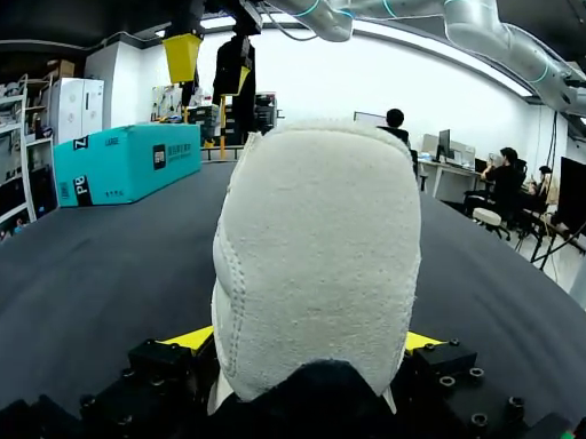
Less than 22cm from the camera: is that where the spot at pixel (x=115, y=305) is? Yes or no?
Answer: Yes
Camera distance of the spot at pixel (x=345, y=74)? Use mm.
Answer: I'd say 2789mm.
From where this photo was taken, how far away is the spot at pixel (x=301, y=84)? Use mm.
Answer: 2831mm from the camera.
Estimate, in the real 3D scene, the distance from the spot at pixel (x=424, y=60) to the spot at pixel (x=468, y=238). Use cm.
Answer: It comes to 376.2cm.
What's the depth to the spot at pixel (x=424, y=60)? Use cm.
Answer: It's roughly 263.5cm from the lens.
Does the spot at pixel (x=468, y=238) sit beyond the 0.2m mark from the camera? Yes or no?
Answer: Yes
